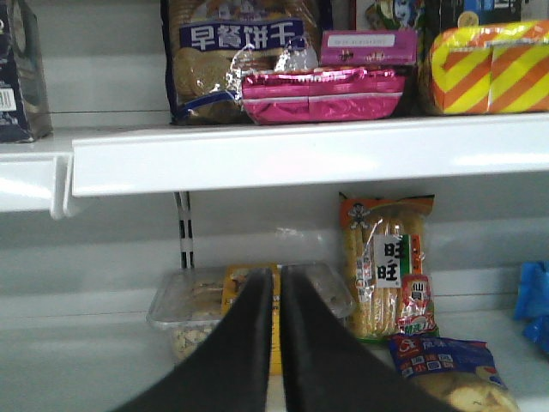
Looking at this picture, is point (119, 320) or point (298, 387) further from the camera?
point (119, 320)

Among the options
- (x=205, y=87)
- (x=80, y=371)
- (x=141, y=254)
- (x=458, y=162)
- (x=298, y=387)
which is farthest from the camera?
(x=141, y=254)

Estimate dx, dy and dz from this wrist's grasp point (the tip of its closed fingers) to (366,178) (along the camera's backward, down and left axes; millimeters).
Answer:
(-111, -38, -50)

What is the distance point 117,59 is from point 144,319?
37.3cm

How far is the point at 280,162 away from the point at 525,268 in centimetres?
51.8

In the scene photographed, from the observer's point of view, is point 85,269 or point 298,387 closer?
point 298,387

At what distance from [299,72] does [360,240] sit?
310mm

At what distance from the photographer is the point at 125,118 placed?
580 mm

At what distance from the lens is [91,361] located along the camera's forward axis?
22.23 inches

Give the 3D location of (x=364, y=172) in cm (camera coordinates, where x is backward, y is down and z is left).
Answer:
(-23.1, -1.1, -4.9)

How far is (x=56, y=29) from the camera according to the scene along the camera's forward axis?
0.55m

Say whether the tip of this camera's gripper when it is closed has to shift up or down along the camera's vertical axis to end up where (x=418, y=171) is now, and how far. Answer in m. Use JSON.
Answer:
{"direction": "up", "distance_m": 0.042}

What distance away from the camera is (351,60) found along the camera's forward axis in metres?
0.39

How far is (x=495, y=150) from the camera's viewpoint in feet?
0.77

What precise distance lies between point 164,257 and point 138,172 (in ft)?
1.36

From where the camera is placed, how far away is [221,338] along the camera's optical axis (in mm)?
80

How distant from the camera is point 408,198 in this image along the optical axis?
599 mm

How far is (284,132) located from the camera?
0.24 m

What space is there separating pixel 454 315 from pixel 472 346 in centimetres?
13.8

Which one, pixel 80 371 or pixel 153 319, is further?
pixel 80 371

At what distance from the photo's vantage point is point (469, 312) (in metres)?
0.65

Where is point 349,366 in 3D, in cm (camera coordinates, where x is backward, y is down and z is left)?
(-7.0, 2.9, -1.2)

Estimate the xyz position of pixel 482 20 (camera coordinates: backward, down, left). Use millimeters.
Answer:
(-435, -176, -211)

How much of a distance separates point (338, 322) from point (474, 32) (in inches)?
9.70

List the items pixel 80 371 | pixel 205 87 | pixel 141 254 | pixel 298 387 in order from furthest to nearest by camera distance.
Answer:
pixel 141 254
pixel 80 371
pixel 205 87
pixel 298 387

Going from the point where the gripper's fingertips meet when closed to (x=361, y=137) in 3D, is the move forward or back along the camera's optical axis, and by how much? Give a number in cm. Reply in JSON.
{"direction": "forward", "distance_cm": 11.4}

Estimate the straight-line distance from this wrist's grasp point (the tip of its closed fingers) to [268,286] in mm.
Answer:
19
